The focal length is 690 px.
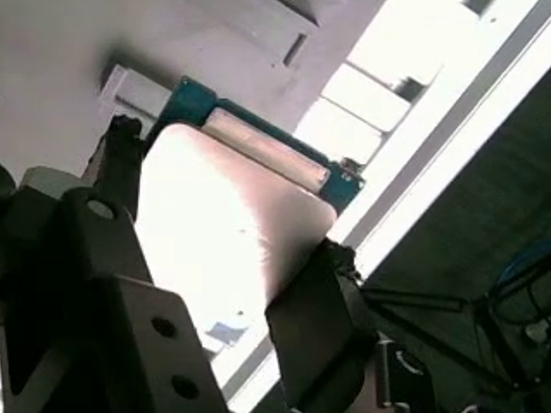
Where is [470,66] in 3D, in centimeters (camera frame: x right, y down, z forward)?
(7.5, -5.4, 28.6)

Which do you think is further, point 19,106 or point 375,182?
point 375,182

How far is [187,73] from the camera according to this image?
265 millimetres

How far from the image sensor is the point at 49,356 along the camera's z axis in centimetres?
9.1

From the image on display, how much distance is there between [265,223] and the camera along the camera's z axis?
14.9cm

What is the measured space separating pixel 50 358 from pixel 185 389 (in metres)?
0.024

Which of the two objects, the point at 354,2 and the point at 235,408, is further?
the point at 235,408

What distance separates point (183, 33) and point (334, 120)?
0.236 feet

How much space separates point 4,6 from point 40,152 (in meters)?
0.059

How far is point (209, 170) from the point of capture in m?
0.138

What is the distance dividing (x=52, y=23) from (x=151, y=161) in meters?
0.143

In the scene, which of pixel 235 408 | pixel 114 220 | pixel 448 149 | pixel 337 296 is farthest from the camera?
pixel 235 408

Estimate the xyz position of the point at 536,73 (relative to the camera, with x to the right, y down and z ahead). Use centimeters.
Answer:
(10.0, -5.1, 28.9)

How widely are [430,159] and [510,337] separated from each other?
1.142 metres

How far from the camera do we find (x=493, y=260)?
1.370 meters

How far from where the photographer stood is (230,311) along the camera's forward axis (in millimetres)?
156

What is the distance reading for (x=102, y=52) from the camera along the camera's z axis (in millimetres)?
258

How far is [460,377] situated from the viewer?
1499 mm

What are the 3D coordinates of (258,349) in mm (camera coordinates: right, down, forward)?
(-9, 73, 345)

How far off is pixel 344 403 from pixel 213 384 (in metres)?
0.049

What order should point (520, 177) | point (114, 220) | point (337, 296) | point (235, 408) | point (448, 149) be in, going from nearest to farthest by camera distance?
point (114, 220)
point (337, 296)
point (448, 149)
point (235, 408)
point (520, 177)

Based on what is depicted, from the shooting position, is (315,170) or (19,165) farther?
(19,165)

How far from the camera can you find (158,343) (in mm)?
81
